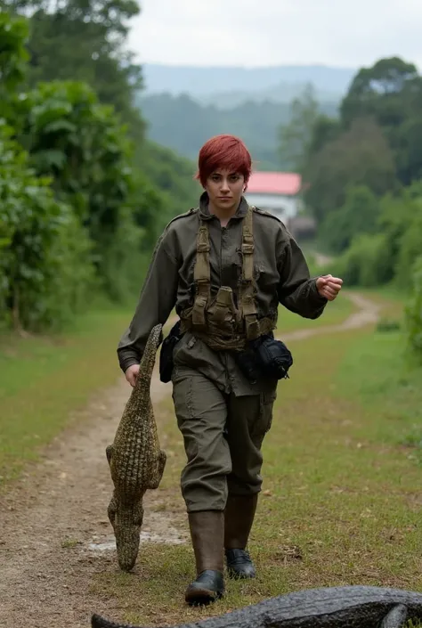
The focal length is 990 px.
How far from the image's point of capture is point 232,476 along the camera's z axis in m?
4.82

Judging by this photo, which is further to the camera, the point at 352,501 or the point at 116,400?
the point at 116,400

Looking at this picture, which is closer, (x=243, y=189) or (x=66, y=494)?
(x=243, y=189)

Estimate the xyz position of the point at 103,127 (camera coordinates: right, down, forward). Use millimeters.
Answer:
(-2595, -4501, 23984)

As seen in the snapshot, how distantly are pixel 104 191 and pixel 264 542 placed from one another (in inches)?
822

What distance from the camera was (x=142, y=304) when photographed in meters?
4.80

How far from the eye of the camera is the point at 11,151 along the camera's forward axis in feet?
52.0

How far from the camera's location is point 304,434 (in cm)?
940

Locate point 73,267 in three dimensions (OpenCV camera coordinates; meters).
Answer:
(-2.79, -0.94, 20.12)

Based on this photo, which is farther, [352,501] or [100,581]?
[352,501]

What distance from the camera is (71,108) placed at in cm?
2259

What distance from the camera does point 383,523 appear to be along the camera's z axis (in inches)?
229

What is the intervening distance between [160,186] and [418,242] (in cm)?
3193

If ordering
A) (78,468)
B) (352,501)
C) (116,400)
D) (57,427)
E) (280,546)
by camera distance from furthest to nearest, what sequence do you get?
(116,400) → (57,427) → (78,468) → (352,501) → (280,546)

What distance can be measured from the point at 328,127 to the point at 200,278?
6356 cm

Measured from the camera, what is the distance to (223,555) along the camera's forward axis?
4.44m

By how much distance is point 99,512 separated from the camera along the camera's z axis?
6203mm

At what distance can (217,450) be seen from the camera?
14.8 feet

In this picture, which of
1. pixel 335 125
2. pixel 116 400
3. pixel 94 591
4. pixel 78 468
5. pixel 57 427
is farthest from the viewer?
pixel 335 125

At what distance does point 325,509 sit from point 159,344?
210 centimetres

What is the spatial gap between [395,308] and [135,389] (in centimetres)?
2905

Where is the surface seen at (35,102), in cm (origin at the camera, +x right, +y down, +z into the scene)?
(-387, -464, 2180)

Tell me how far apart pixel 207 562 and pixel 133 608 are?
0.38 meters
